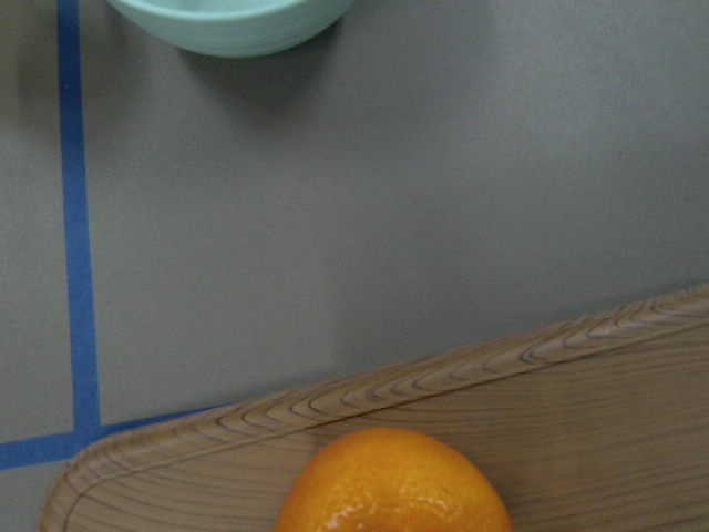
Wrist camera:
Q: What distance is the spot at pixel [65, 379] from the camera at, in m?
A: About 0.204 metres from the camera.
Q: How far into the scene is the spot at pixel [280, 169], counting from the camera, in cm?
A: Depth: 22.6 centimetres.
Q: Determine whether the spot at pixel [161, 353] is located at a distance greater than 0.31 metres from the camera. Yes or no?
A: no
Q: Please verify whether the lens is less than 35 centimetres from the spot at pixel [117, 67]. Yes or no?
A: yes
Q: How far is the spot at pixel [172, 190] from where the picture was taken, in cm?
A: It's about 22.4 centimetres away.
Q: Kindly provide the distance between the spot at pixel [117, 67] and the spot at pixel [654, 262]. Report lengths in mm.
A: They're about 252 millimetres apart.
